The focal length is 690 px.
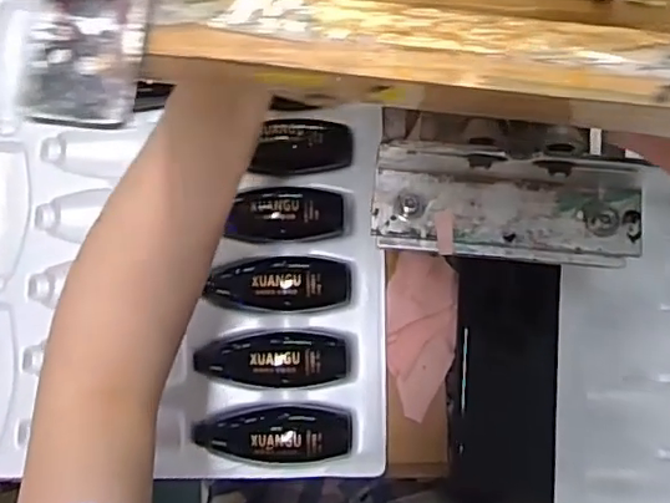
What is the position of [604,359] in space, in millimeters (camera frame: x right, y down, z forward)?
(183, 73, 472)

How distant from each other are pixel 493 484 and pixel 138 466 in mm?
428

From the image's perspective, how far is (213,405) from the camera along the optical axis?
0.475 m

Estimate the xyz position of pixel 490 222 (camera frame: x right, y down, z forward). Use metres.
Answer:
(0.080, -0.015, 0.360)

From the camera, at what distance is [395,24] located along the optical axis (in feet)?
0.676

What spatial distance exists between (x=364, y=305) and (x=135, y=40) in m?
0.311

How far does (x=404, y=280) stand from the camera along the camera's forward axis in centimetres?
49.0

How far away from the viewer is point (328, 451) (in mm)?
455

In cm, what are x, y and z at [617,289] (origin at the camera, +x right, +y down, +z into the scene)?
(19.6, 2.6, 48.3)

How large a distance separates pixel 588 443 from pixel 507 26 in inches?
13.40

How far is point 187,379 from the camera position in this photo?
48.3cm

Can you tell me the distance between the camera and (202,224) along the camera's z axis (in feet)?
1.115

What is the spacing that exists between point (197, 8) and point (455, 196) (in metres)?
0.191

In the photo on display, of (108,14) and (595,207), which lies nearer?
(108,14)

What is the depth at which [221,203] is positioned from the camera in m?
0.343

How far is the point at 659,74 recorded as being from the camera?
20.5 centimetres

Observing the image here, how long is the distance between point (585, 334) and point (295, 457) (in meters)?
0.213

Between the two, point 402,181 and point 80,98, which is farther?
point 402,181

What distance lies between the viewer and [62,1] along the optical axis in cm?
20.6

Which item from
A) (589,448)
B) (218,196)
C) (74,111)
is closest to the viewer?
(74,111)

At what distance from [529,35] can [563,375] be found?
31.4 cm

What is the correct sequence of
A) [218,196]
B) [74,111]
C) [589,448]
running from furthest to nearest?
[589,448]
[218,196]
[74,111]

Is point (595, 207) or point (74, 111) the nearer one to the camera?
point (74, 111)
